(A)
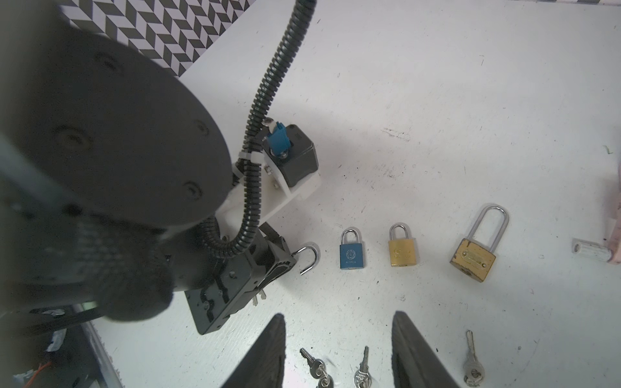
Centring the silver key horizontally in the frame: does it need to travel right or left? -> left
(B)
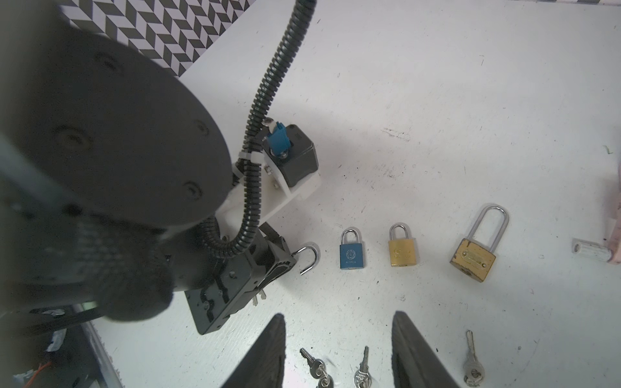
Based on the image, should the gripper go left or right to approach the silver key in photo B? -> right
